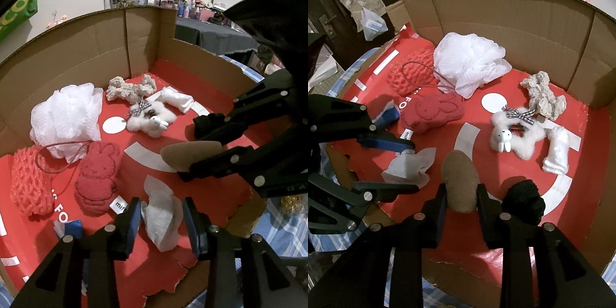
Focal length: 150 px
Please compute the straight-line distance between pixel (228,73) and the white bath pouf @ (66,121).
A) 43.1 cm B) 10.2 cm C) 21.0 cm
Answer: C
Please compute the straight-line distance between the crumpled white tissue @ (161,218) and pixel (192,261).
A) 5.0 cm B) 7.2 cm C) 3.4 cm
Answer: A
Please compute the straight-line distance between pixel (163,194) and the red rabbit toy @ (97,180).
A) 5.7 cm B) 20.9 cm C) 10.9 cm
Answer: A
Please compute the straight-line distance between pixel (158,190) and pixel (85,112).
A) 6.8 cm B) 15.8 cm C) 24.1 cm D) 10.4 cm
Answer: D
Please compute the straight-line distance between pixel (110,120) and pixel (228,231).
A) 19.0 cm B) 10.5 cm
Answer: A
